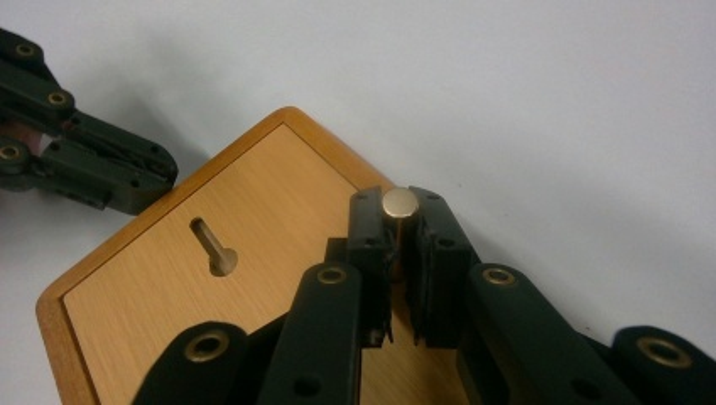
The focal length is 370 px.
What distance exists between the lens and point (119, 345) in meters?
0.12

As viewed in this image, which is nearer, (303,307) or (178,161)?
(303,307)

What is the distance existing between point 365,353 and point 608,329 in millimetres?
77

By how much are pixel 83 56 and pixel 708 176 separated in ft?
1.10

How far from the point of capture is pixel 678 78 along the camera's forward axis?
144 millimetres

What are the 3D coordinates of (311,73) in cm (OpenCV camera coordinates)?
(-2.3, -6.7, 18.8)

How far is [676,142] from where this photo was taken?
0.13 metres

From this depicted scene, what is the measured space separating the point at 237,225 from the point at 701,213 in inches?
6.10

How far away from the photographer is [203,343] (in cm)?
5.9

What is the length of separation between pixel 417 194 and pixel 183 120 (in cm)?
14.8

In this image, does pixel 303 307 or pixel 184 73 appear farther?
pixel 184 73

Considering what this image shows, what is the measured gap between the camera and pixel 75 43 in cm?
25.1

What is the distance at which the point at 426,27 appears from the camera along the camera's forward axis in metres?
0.19

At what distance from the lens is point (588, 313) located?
112 millimetres

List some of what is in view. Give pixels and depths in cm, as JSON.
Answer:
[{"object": "small round-headed brass pin", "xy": [401, 203], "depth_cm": 8.9}]

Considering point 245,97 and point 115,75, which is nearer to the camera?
point 245,97

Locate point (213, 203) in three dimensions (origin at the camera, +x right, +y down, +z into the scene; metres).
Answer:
(-0.053, 0.000, 0.135)

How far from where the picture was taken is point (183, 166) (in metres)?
0.18
